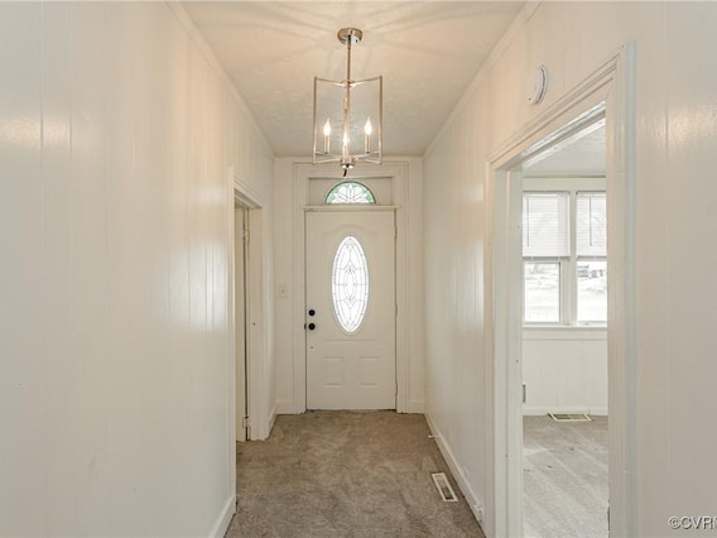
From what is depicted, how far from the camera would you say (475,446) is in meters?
2.67

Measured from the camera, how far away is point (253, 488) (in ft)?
9.69

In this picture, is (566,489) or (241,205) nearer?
(566,489)

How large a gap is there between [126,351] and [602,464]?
3504 millimetres

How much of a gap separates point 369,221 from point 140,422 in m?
3.40

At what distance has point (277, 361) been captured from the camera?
4.48 metres

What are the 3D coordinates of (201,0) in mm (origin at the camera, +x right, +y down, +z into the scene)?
(-646, -1099, 1778)

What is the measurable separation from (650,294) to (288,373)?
3.82m

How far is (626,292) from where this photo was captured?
1.22 meters

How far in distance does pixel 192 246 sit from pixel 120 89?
2.67 ft

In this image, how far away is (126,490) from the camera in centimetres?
135

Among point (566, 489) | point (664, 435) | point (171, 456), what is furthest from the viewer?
point (566, 489)

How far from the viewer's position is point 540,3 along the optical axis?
1.75 meters

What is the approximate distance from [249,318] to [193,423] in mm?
1835

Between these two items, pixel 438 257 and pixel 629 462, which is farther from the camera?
pixel 438 257

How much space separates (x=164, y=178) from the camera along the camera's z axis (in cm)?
167

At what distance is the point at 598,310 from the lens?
4.62 m

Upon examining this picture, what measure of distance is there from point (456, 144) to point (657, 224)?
7.14ft

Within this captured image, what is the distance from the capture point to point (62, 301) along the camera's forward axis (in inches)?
40.0

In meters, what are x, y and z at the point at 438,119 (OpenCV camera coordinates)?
(0.61, -1.14, 3.37)

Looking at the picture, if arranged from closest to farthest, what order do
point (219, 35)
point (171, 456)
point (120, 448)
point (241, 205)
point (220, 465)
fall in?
point (120, 448)
point (171, 456)
point (219, 35)
point (220, 465)
point (241, 205)

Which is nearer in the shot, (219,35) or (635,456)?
(635,456)

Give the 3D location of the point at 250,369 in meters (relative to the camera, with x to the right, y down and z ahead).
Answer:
(-0.94, 0.87, 3.77)
